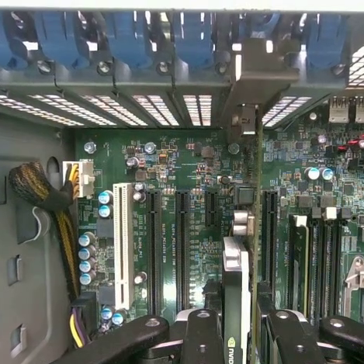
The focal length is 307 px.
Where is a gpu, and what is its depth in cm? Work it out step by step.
Pixel: (236, 310)
Opposite edges: (222, 304), (249, 304)
Size in the image = 249 - 222 = 27 px
Actual size ≈ 1.2 cm
Distance = focal length · actual size / size in the image = 307 · 1.2 / 27 = 13.6 cm
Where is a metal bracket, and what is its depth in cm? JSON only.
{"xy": [246, 85], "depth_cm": 10.5}
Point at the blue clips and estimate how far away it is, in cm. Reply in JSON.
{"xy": [126, 38], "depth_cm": 9.2}
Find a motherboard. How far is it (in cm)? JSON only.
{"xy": [189, 154], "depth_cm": 21.7}
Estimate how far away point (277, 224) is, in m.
0.221
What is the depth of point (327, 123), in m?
0.215
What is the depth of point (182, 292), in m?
0.221
